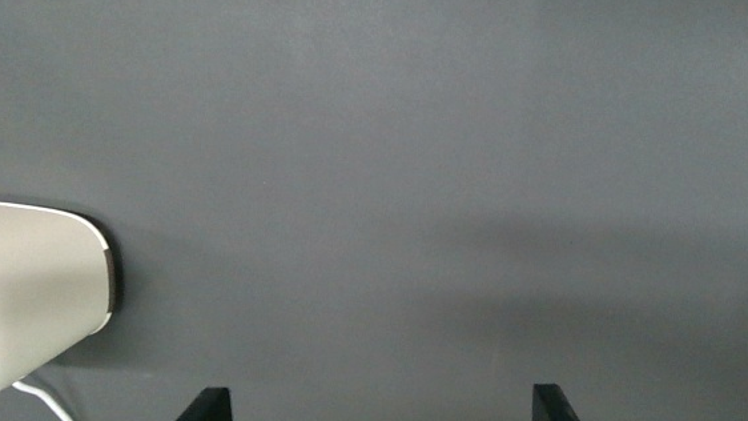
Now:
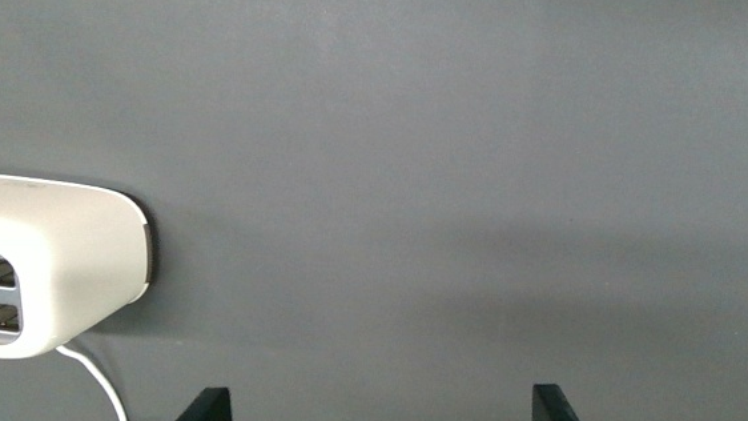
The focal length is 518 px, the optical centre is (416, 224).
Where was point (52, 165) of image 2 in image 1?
[4, 186]
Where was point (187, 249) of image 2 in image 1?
[153, 276]
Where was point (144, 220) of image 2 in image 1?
[105, 244]
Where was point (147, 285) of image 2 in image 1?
[109, 315]
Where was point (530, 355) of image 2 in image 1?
[527, 387]
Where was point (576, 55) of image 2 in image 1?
[575, 63]
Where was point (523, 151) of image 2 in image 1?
[518, 168]
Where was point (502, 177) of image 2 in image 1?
[495, 197]
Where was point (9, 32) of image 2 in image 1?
out of view
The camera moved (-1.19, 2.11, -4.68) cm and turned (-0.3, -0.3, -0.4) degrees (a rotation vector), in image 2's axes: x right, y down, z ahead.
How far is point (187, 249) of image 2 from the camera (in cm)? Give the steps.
In image 1: (153, 276)
Lens distortion: small
Without the rotation = (153, 276) rotated by (0.3, 0.3, 0.4) degrees = (156, 271)
Shift in x = 156 - 187 = -31 px
Pixels from centre = 156 - 416 = -260 px
Depth = (focal length * move right - pixels from centre * move ahead) / shift = (518 * (-1.19) - (-260) * (-4.68)) / (-31) = (-616.42 - 1216.8) / (-31) = -1833.22 / (-31) = 59.1 cm
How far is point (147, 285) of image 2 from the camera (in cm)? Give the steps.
In image 1: (109, 315)
Lens distortion: small
Without the rotation = (109, 315) rotated by (0.3, 0.3, 0.4) degrees = (112, 310)
Shift in x = 112 - 147 = -35 px
Pixels from centre = 112 - 416 = -304 px
Depth = (focal length * move right - pixels from centre * move ahead) / shift = (518 * (-1.19) - (-304) * (-4.68)) / (-35) = (-616.42 - 1422.72) / (-35) = -2039.14 / (-35) = 58.3 cm
